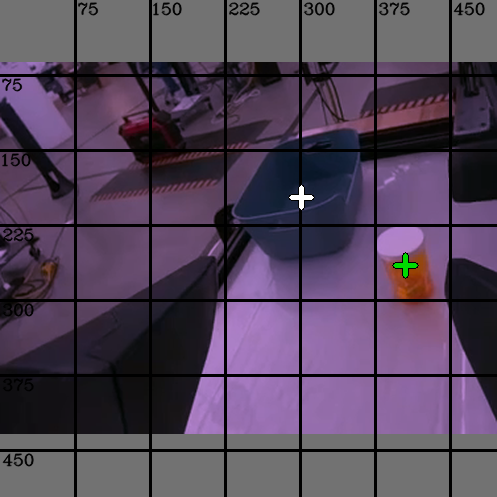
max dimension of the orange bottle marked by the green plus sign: 7.6 cm
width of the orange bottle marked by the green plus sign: 4.0 cm
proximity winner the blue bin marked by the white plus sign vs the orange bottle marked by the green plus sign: the orange bottle
